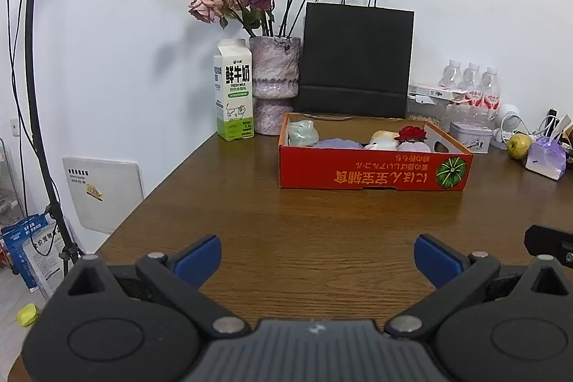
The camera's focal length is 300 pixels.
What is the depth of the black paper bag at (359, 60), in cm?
71.0
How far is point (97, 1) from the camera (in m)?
0.71
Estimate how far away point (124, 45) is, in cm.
77.1
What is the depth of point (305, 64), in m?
0.69
